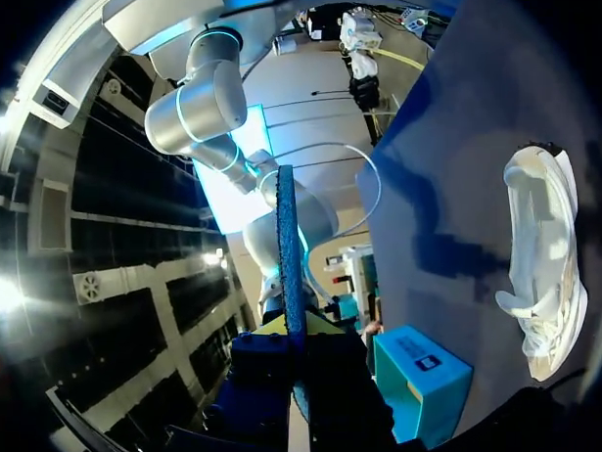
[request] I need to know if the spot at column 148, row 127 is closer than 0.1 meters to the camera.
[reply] No.
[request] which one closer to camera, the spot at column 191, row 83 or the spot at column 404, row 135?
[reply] spot at column 191, row 83
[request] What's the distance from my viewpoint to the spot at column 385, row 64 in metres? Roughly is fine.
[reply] 1.43
